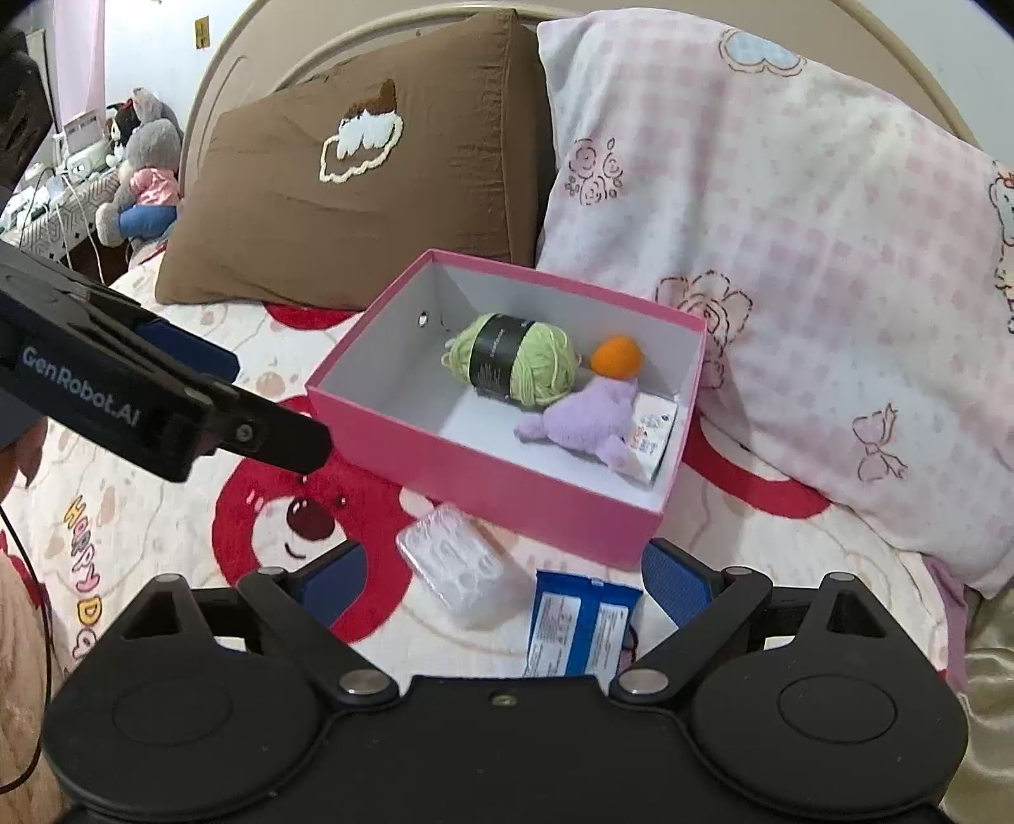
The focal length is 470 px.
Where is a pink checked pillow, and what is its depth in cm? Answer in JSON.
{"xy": [734, 181], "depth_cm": 32.5}
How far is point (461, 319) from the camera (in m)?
0.51
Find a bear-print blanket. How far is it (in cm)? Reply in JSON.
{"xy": [100, 525], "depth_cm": 38.0}
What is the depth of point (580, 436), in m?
0.41
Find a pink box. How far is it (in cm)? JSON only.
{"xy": [396, 442], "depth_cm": 34.9}
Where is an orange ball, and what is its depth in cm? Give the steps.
Position in the image: (618, 359)
Edges: (616, 336), (616, 379)
Span in the image = 379 − 336 = 43 px
Actual span ≈ 4.1 cm
Depth = focal length × actual span / span in the image = 470 × 4.1 / 43 = 44.8 cm
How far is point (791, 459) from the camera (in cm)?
39.5
